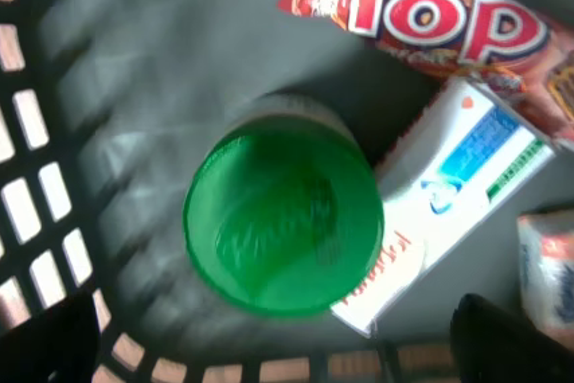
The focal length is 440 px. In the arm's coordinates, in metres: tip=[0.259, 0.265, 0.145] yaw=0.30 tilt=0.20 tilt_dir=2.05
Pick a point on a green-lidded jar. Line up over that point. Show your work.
Green-lidded jar: pixel (284, 214)
Going straight down, the gripper lands at: (273, 235)
Error right in the image ~ 0.003 m
Error up in the image ~ 0.006 m
Image right, in the arm's axes = (cos(yaw), sin(yaw)) = (cos(0.30), sin(0.30)) = (0.955, 0.296)
Image up, in the arm's axes = (-sin(yaw), cos(yaw)) = (-0.296, 0.955)
Move = error right * image right + error up * image up = 0.003 * (0.955, 0.296) + 0.006 * (-0.296, 0.955) = (0.001, 0.007) m
Goal = tip + move = (0.259, 0.265) + (0.001, 0.007) = (0.260, 0.272) m
Distance to move = sqrt(0.001**2 + 0.007**2) = 0.007 m
Lined up to begin with (within 0.02 m)? 0.007 < 0.02, so yes
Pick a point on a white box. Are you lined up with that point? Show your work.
White box: pixel (472, 151)
Going straight down, the gripper lands at: (273, 235)
Error right in the image ~ 0.081 m
Error up in the image ~ 0.015 m
Image right, in the arm's axes = (cos(yaw), sin(yaw)) = (cos(0.30), sin(0.30)) = (0.955, 0.296)
Image up, in the arm's axes = (-sin(yaw), cos(yaw)) = (-0.296, 0.955)
Move = error right * image right + error up * image up = 0.081 * (0.955, 0.296) + 0.015 * (-0.296, 0.955) = (0.073, 0.038) m
Goal = tip + move = (0.259, 0.265) + (0.073, 0.038) = (0.332, 0.303) m
Distance to move = sqrt(0.073**2 + 0.038**2) = 0.082 m
Lined up (within 0.02 m)? 0.082 >= 0.02, so no
